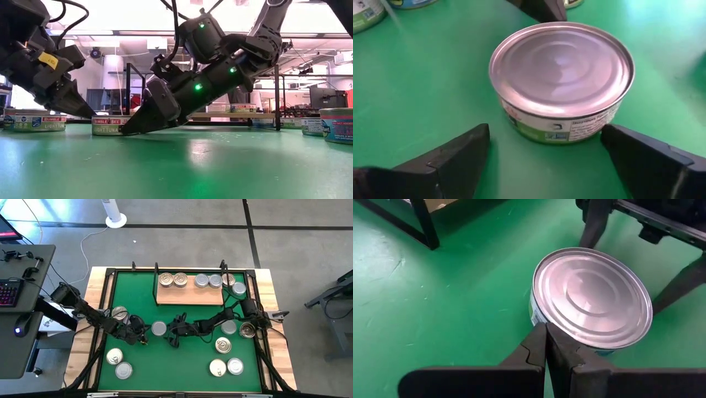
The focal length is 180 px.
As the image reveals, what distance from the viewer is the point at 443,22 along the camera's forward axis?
0.732ft

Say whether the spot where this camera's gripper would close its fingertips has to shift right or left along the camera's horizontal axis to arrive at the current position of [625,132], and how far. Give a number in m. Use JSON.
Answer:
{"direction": "right", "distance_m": 0.037}

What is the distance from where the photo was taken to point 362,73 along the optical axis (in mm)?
173

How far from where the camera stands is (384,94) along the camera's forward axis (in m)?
0.154

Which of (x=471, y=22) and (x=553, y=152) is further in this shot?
(x=471, y=22)

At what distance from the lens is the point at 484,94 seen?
0.483 ft

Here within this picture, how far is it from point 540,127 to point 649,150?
4.8cm

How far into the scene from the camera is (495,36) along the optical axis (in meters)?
0.197

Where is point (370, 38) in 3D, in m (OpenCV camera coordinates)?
(-0.191, -0.072, 0.210)

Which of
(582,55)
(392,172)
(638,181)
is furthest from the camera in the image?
(582,55)

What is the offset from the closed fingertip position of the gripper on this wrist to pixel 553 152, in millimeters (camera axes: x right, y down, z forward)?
(3, 15, 5)

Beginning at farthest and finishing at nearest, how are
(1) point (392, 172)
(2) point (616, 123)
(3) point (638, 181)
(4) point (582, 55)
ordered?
(2) point (616, 123)
(4) point (582, 55)
(3) point (638, 181)
(1) point (392, 172)

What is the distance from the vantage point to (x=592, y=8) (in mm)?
225

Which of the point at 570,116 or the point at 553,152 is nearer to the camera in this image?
the point at 570,116

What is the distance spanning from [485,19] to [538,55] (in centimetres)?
14.9

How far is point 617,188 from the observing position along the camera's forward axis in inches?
3.85

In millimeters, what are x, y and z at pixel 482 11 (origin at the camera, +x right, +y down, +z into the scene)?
(-63, -116, 234)

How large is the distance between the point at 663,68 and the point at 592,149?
4.07 inches

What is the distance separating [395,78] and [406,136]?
0.071 metres

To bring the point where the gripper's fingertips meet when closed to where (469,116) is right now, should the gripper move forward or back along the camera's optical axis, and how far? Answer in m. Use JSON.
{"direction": "forward", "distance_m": 0.026}

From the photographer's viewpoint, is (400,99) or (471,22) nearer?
(400,99)

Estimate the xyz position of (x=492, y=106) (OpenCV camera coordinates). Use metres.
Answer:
(-0.030, 0.005, 0.139)

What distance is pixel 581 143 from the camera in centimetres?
11.6

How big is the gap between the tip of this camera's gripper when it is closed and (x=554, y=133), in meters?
0.012

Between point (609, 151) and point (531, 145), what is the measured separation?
47mm

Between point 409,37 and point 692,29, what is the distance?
313 mm

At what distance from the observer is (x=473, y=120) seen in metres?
0.132
